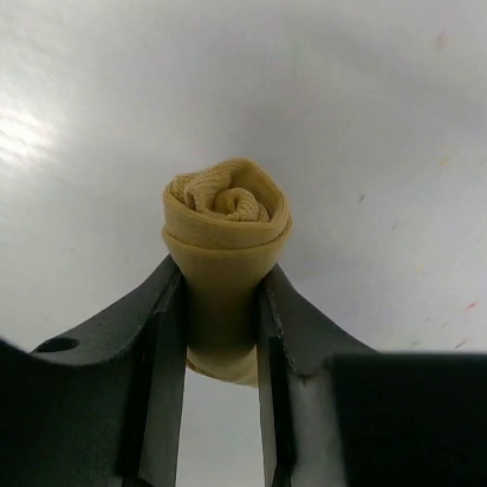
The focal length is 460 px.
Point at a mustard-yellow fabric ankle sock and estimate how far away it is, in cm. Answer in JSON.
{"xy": [228, 221], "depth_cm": 11.5}
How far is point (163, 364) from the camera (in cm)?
9.5
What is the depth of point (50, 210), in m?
0.196
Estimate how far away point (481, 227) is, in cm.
24.8
